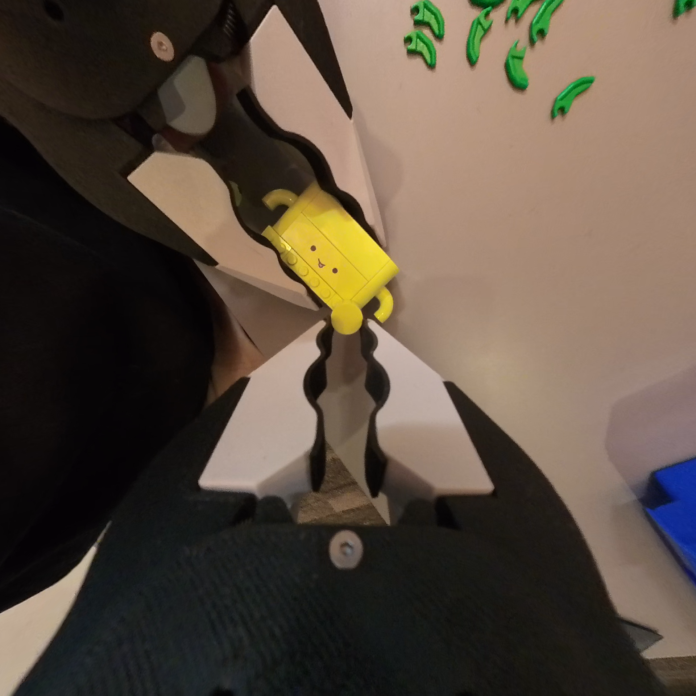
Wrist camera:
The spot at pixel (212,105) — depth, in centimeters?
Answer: The depth is 11.8 cm.
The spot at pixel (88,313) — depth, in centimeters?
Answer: The depth is 17.3 cm.
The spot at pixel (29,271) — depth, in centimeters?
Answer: The depth is 15.1 cm.
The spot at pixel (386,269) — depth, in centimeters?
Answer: The depth is 15.1 cm.
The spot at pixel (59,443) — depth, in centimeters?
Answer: The depth is 16.0 cm.
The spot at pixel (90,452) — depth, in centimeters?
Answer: The depth is 18.1 cm.
